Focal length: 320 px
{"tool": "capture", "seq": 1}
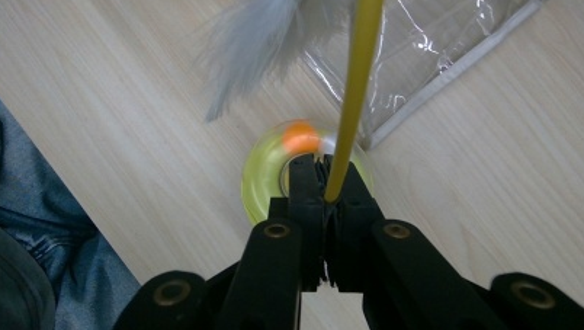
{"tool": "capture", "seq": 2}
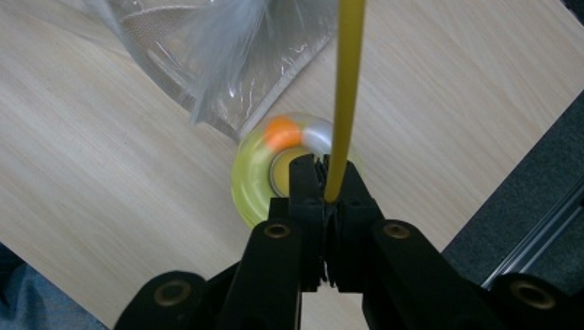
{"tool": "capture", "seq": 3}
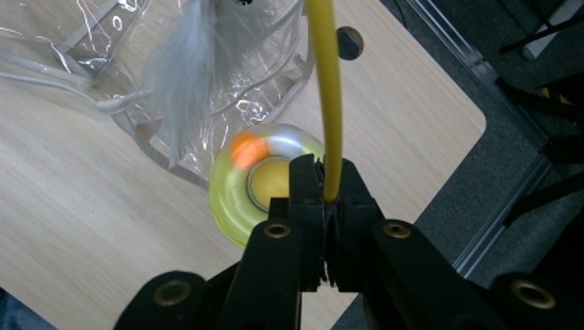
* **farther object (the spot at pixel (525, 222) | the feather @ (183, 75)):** the spot at pixel (525, 222)
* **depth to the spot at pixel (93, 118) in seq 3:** 38 centimetres
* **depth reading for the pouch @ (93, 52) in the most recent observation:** 38 centimetres
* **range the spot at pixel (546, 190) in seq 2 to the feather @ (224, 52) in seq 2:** 122 centimetres
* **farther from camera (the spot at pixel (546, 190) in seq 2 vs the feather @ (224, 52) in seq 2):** the spot at pixel (546, 190) in seq 2
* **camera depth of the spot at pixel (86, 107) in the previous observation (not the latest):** 32 centimetres
